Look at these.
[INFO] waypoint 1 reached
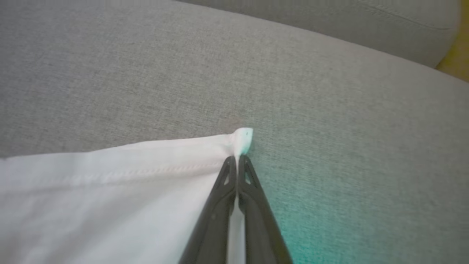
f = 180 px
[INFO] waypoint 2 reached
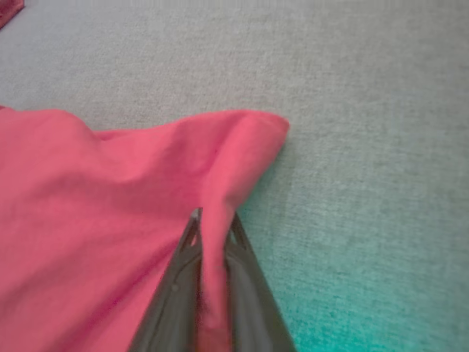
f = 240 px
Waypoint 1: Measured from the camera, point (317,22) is 9.7 inches away.
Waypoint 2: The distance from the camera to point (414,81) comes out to 4.7 inches.
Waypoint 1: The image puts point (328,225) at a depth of 3.8 inches.
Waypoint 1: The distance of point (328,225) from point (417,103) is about 5.2 inches.
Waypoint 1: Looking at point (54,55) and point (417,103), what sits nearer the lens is point (54,55).
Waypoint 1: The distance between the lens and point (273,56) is 5.4 inches.
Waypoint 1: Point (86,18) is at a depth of 5.2 inches.
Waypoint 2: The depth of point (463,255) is 3.4 inches.
